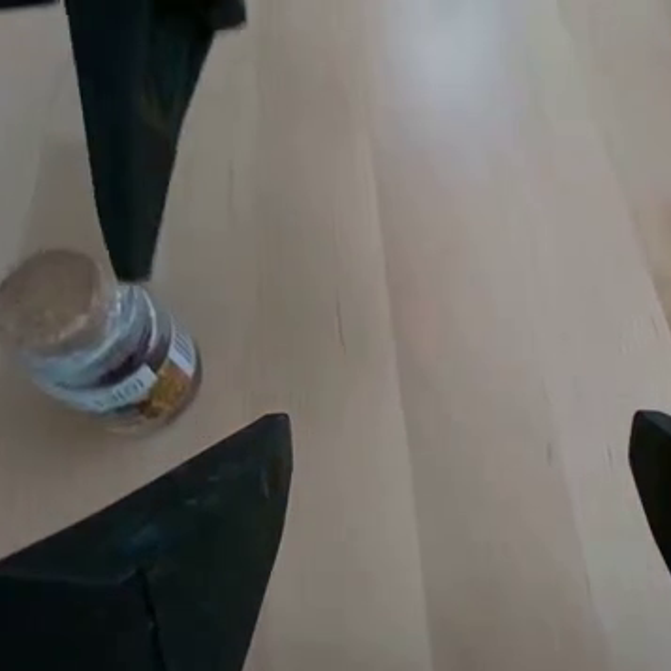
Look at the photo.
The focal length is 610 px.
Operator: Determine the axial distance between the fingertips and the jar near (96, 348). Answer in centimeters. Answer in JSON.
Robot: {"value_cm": 5.3}
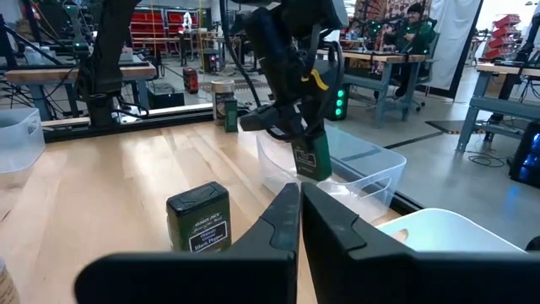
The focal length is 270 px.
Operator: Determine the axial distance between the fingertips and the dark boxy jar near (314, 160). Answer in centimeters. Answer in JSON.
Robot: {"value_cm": 31.0}
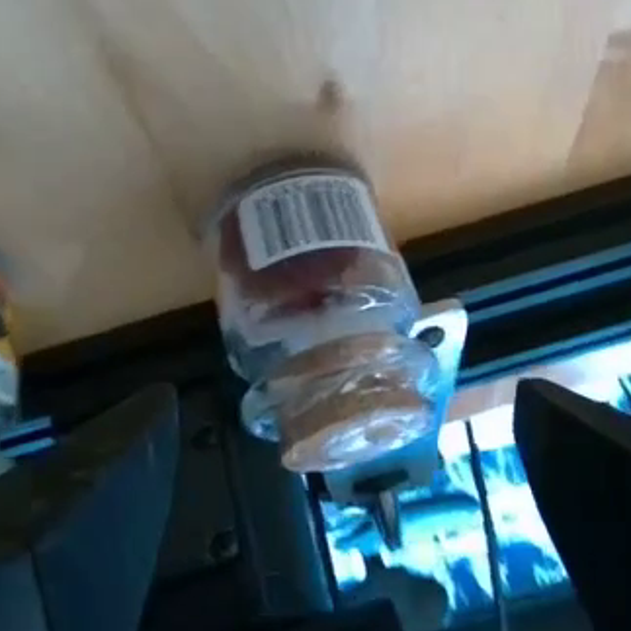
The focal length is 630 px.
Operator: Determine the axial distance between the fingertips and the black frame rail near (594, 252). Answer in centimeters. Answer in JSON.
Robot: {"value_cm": 5.8}
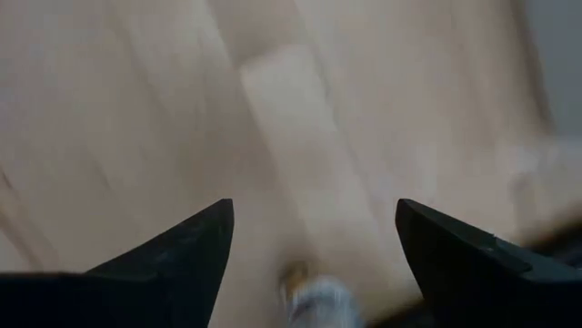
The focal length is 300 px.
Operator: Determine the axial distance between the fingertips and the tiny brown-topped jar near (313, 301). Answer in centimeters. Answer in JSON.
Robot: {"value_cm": 4.6}
